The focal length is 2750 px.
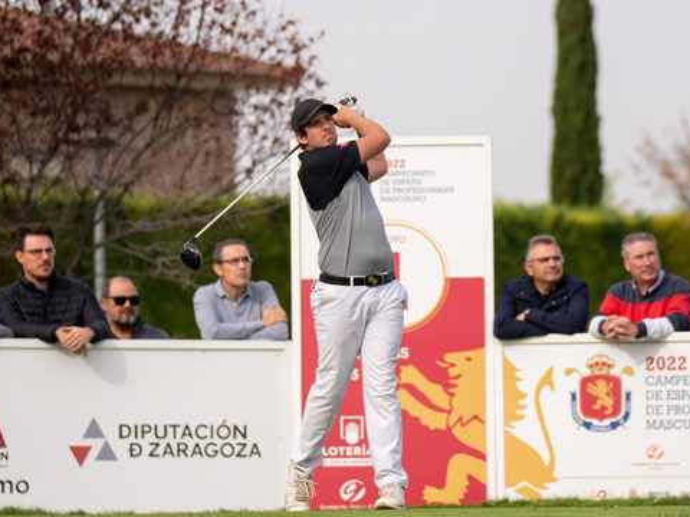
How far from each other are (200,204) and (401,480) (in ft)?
51.1

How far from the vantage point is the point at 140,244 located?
3148cm

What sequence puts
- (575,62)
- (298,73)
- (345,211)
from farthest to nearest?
(575,62), (298,73), (345,211)

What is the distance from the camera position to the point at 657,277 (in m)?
18.7

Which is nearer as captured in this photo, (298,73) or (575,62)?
(298,73)

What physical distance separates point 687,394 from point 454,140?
2.29 m

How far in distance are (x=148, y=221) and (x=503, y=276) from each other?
1345 cm

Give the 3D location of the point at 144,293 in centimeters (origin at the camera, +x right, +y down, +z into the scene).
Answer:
(-282, 50, 3872)

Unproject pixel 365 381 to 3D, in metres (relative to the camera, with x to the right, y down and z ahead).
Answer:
(0.11, 0.65, 14.54)

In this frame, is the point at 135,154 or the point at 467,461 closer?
the point at 467,461

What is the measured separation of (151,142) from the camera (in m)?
28.5

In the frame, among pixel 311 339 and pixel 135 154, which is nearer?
pixel 311 339

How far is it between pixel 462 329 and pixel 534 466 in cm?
102

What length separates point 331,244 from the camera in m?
14.4

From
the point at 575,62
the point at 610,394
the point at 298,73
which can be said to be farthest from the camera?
the point at 575,62

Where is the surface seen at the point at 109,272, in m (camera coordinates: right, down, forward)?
(-2.84, 0.16, 33.22)

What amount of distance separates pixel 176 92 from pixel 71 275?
2.18 meters

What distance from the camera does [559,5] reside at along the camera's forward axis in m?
64.6

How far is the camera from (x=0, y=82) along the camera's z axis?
2700 centimetres

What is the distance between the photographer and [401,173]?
18.2m

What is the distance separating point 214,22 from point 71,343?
11.1 m

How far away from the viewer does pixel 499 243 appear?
145ft

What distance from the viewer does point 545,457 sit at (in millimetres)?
17829
